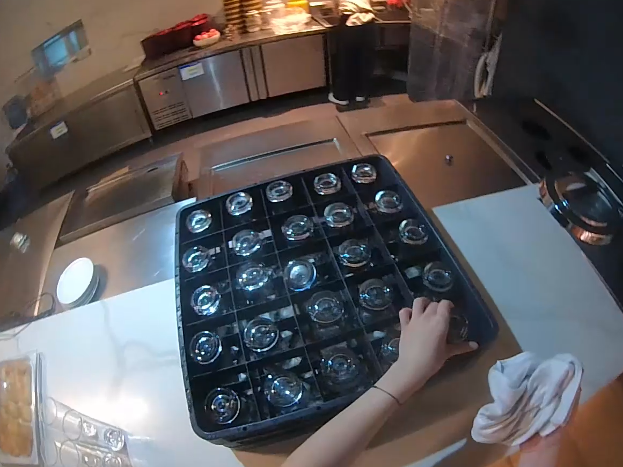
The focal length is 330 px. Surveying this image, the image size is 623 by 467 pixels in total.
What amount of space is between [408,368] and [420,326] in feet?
0.213

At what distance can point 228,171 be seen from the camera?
48.99 inches

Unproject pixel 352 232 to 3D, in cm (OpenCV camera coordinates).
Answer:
(8.1, -0.2, 65.1)

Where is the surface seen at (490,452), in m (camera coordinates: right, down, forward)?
(0.303, 0.392, 0.426)

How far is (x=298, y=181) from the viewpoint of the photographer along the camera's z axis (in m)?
0.720

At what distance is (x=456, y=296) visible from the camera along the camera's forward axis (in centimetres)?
52.1

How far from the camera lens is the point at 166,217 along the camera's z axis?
3.693ft

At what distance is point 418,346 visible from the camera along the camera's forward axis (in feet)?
1.276

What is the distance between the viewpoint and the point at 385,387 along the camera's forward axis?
1.194ft

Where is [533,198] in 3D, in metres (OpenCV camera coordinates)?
(0.642, -0.112, 0.809)

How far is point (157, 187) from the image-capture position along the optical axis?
119.4cm

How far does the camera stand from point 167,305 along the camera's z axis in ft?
2.326

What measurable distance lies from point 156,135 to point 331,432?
11.847ft

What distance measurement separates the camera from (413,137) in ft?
9.504
